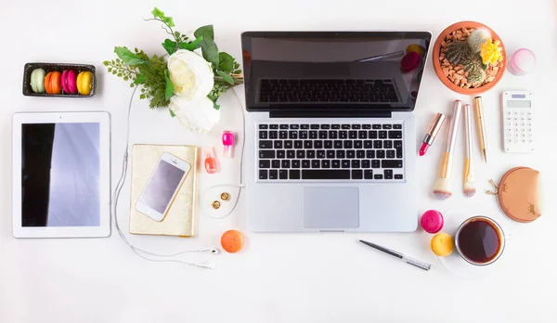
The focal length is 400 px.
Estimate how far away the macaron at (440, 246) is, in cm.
90.4
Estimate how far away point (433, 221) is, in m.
0.906
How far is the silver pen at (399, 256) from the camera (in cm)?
92.4
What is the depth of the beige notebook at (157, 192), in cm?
94.2
